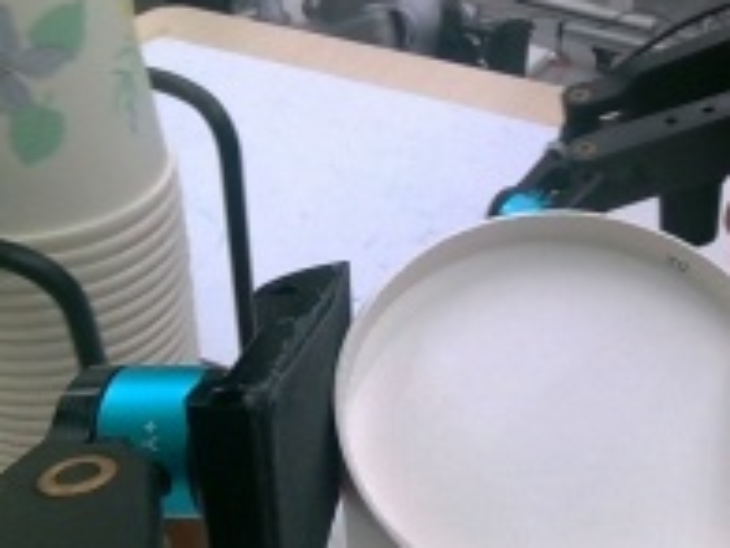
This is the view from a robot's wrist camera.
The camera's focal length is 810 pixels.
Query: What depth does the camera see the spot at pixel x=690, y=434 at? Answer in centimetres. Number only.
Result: 8.3
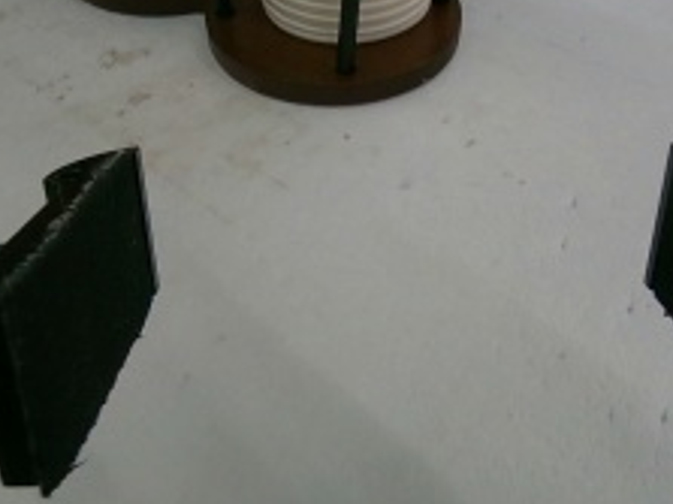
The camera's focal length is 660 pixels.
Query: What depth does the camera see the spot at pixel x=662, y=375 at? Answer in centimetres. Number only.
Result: 17.6
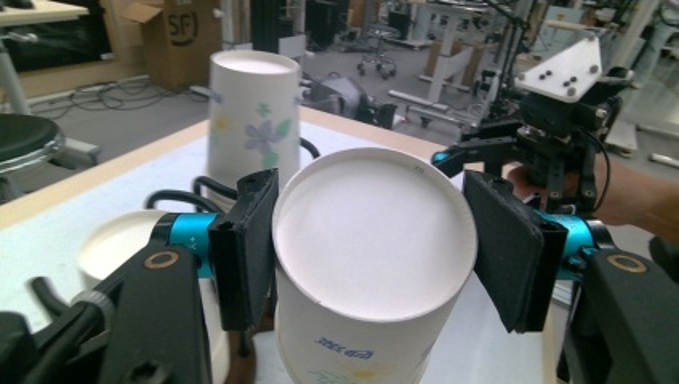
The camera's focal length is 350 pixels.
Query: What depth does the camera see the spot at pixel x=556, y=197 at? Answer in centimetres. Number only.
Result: 25.9
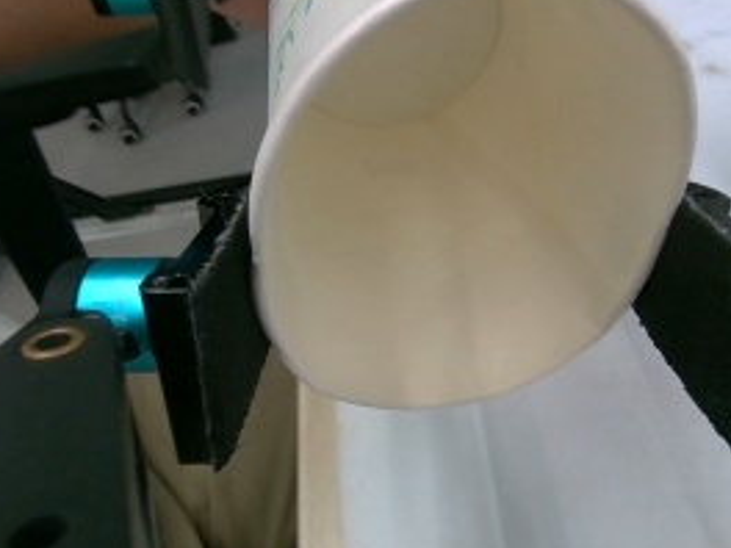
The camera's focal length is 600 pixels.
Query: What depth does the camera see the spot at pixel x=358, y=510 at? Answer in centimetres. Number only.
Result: 19.8
